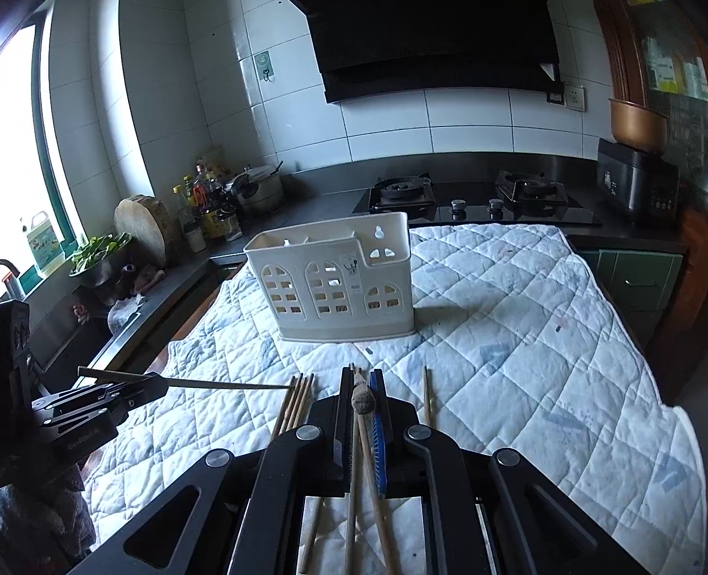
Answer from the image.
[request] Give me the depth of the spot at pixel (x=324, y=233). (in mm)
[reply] 365 millimetres
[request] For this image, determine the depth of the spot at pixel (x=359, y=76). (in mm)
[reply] 854 millimetres
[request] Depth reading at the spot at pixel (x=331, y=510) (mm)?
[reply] 193 millimetres
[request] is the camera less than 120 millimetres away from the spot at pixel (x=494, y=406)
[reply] No
